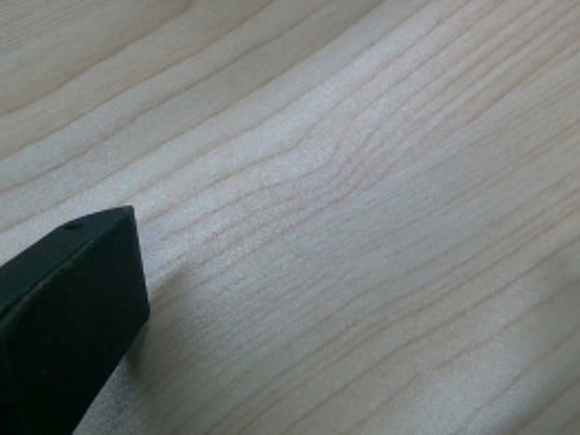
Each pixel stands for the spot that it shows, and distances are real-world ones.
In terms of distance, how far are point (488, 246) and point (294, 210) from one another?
50 mm

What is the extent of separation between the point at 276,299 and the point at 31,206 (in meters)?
0.067

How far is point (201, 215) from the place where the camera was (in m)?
0.124

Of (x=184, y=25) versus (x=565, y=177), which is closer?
(x=565, y=177)

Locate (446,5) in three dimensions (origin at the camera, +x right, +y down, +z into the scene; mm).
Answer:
(51, -69, 151)

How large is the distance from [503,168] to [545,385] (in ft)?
0.184

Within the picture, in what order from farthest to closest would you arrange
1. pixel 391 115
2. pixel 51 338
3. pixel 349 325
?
pixel 391 115
pixel 349 325
pixel 51 338

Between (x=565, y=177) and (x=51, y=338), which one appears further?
(x=565, y=177)

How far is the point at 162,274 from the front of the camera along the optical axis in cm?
12.0

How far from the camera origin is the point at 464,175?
4.93 inches

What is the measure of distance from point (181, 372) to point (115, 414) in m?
0.015

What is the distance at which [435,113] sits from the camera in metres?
0.133

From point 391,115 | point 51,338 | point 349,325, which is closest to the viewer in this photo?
point 51,338

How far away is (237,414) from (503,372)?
61 millimetres

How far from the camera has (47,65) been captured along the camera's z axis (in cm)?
14.7

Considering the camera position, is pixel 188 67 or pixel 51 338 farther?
pixel 188 67

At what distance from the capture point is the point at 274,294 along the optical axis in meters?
0.114

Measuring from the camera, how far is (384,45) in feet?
0.476

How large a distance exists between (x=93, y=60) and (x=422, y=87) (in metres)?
0.097

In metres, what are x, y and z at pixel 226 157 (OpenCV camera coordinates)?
(-0.017, -0.016, 0.131)

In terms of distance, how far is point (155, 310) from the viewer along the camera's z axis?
0.380 ft

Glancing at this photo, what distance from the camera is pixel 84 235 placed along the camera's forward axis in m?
0.080

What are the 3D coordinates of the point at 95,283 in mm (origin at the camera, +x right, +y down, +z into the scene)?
(-30, 10, 78)
